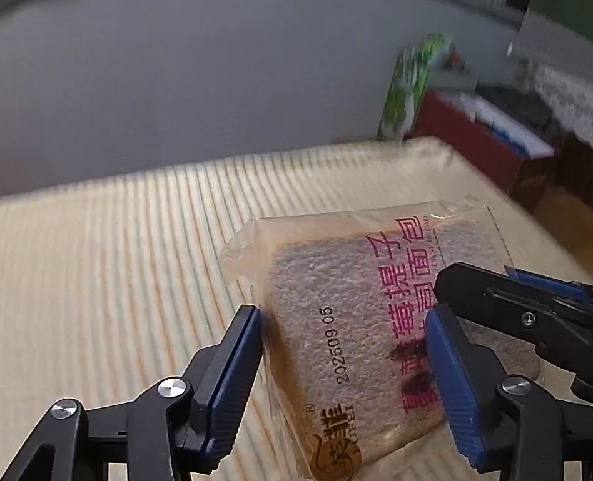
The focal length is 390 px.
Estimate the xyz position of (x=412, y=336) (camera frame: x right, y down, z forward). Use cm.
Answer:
(3.6, 3.1, 11.5)

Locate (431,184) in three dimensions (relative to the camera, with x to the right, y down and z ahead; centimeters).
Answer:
(13.9, -5.7, 37.9)

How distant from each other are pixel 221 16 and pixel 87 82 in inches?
10.99

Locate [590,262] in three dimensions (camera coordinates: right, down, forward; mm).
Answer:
(710, 66, 742)

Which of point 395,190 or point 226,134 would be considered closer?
point 395,190

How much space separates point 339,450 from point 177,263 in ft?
0.636

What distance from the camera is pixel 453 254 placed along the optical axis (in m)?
0.131

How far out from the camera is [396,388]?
0.108 metres

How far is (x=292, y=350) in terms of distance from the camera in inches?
4.22

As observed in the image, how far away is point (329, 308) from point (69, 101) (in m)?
0.716

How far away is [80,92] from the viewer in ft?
1.982

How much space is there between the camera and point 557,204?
917 mm

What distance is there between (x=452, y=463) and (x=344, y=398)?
0.412 feet

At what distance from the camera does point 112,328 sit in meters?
0.217

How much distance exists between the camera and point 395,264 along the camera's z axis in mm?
125

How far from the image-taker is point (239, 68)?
0.715m

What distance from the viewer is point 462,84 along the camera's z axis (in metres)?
0.850

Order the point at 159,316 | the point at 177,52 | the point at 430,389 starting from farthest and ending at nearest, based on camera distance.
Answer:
1. the point at 177,52
2. the point at 159,316
3. the point at 430,389

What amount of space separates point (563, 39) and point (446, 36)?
22.24 inches

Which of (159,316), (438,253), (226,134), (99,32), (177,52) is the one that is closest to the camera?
(438,253)

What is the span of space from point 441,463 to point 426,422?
0.101 metres

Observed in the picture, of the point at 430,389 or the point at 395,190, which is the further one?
the point at 395,190

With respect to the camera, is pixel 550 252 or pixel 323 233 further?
pixel 550 252
